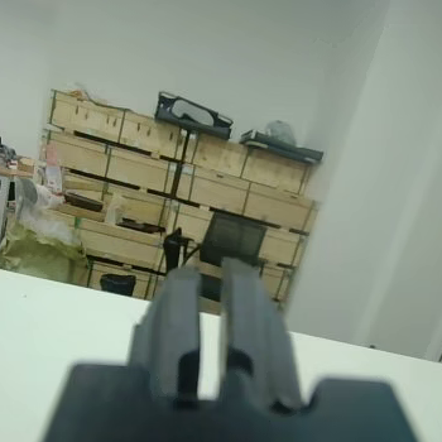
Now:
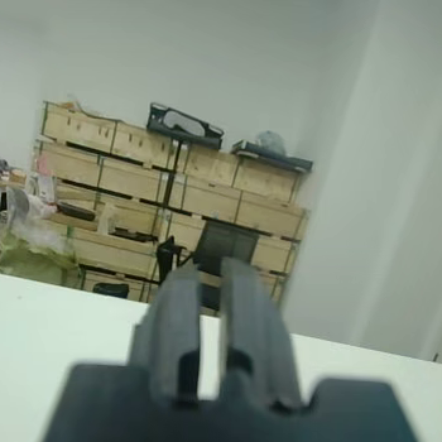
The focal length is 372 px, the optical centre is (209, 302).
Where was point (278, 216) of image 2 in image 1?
[287, 208]
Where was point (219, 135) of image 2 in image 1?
[228, 125]
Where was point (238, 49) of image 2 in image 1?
[248, 36]
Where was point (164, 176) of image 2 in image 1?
[172, 166]
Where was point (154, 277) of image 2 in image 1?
[161, 268]
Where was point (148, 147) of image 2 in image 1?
[156, 136]
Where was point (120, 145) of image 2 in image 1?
[128, 135]
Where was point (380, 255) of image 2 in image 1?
[390, 249]
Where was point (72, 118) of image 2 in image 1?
[80, 106]
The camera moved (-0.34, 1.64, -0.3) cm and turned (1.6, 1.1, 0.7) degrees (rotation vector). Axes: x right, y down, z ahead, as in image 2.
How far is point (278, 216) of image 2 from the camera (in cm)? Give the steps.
In image 1: (287, 208)
Lens distortion: small
Without the rotation = (287, 208) rotated by (-1.6, -1.1, -0.7) degrees = (278, 218)
Parallax in y = 218 - 216 = 2 px, too small to triangulate
Depth ≈ 311.0 cm
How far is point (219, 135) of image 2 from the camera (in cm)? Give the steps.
In image 1: (228, 125)
Lens distortion: small
Without the rotation = (228, 125) rotated by (-1.6, -1.1, -0.7) degrees = (219, 138)
Parallax in y = 138 - 135 = 3 px, too small to triangulate
Depth ≈ 288.2 cm
